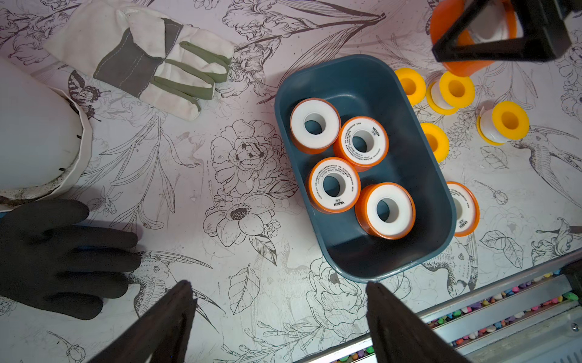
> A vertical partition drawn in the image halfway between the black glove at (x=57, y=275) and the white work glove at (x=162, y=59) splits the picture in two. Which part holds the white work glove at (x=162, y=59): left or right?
right
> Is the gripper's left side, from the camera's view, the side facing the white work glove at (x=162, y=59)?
yes
